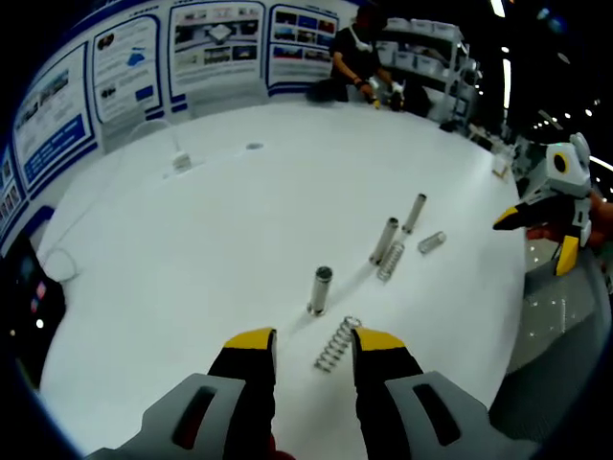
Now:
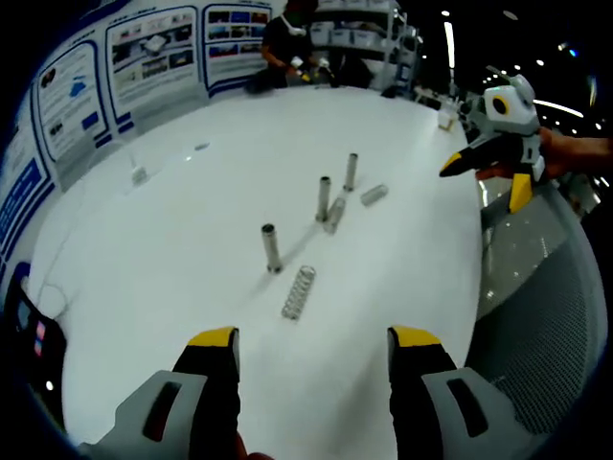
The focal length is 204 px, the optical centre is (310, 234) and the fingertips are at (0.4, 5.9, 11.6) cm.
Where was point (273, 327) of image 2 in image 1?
[303, 376]
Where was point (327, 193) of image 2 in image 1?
[391, 236]
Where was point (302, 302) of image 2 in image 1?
[339, 355]
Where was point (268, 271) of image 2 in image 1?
[308, 311]
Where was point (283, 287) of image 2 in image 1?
[322, 334]
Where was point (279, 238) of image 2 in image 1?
[332, 284]
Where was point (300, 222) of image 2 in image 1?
[353, 262]
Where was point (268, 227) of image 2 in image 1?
[324, 271]
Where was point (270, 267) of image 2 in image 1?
[311, 308]
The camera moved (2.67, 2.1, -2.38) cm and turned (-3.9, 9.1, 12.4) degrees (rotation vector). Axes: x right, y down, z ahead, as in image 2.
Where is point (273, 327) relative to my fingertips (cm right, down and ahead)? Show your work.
Same point in image 1: (303, 376)
Lens distortion: too large to triangulate
Depth ≈ 16.1 cm
Right of the camera ≈ -3.2 cm
Down from the camera ≈ 8.0 cm
From the fingertips = (right, down, depth) - fingertips = (-3.2, 8.0, 16.1) - (0.4, 5.9, 11.6) = (-3.6, 2.1, 4.5) cm
Between the fingers? no
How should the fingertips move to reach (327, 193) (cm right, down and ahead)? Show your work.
Same point in image 1: (391, 236)
Lens distortion: too large to triangulate
Depth ≈ 21.7 cm
Right of the camera = (x - centre x) × depth / focal length = (327 - 310) × 21.7 / 204 = 1.8 cm
Down from the camera = (y - centre y) × depth / focal length = (193 - 234) × 21.7 / 204 = -4.4 cm
From the fingertips = (right, down, depth) - fingertips = (1.8, -4.4, 21.7) - (0.4, 5.9, 11.6) = (1.4, -10.3, 10.1) cm
Between the fingers? no
